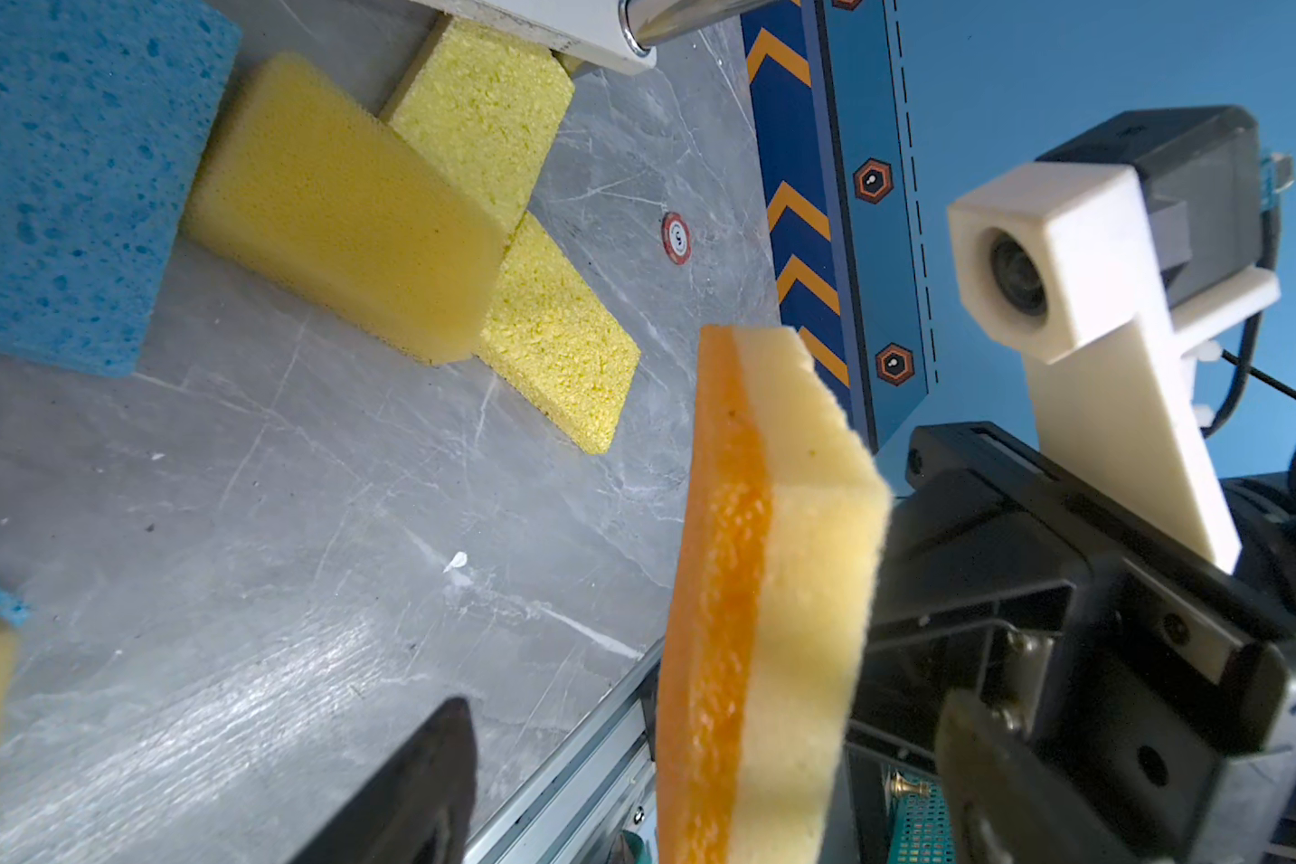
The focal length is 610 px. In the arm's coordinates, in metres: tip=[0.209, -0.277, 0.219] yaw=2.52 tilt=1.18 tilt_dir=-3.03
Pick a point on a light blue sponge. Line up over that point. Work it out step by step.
Light blue sponge: pixel (47, 66)
Going straight down, the gripper lands at: (704, 734)
Error right in the image ≈ -0.045 m
Error up in the image ≈ 0.149 m
Image right, in the arm's axes = (cos(yaw), sin(yaw)) = (cos(2.52), sin(2.52)) = (-0.813, 0.582)
Image up, in the arm's axes = (-sin(yaw), cos(yaw)) = (-0.582, -0.813)
Move = error right · image right + error up · image up = -0.045 · (-0.813, 0.582) + 0.149 · (-0.582, -0.813) = (-0.050, -0.147) m
Target = tip + move = (0.209, -0.277) + (-0.050, -0.147) = (0.159, -0.424) m
Length of the move = √((-0.050)² + (-0.147)²) = 0.155 m
Already lined up (within 0.02 m)? 0.155 ≥ 0.02, so no
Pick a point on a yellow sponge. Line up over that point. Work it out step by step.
Yellow sponge: pixel (318, 202)
Going straight down, the gripper lands at: (704, 734)
Error right in the image ≈ 0.026 m (measured in the arm's xy plane; from this camera angle, the point appears left of the landing spot)
Error up in the image ≈ 0.139 m
Image right, in the arm's axes = (cos(yaw), sin(yaw)) = (cos(2.52), sin(2.52)) = (-0.813, 0.582)
Image up, in the arm's axes = (-sin(yaw), cos(yaw)) = (-0.582, -0.813)
Move = error right · image right + error up · image up = 0.026 · (-0.813, 0.582) + 0.139 · (-0.582, -0.813) = (-0.102, -0.098) m
Target = tip + move = (0.209, -0.277) + (-0.102, -0.098) = (0.107, -0.375) m
Length of the move = √((-0.102)² + (-0.098)²) = 0.141 m
Already lined up (within 0.02 m)? 0.141 ≥ 0.02, so no
